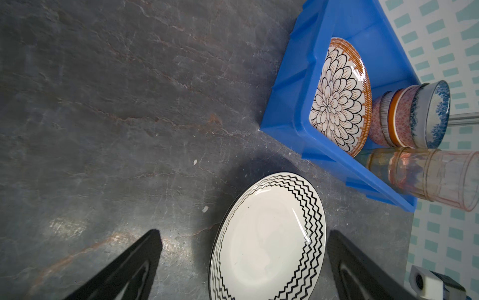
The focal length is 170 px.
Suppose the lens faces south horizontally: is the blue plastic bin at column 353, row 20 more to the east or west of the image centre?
West

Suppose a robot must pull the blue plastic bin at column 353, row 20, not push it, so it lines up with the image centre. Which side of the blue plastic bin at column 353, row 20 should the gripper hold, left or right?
Left

